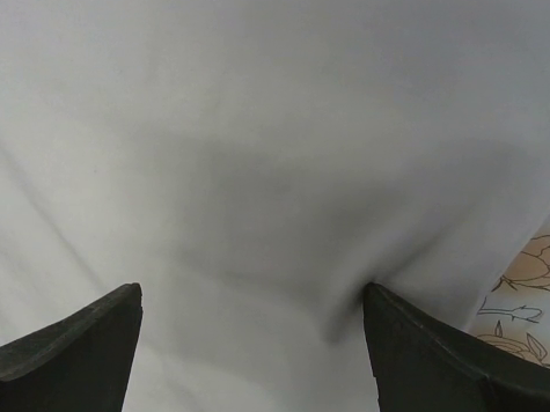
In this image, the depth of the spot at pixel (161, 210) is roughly 168 mm.
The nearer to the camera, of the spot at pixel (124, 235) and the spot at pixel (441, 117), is the spot at pixel (441, 117).
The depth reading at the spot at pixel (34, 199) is 189 mm.
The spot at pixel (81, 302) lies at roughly 203 mm from the camera.
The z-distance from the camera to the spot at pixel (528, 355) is 142 mm.
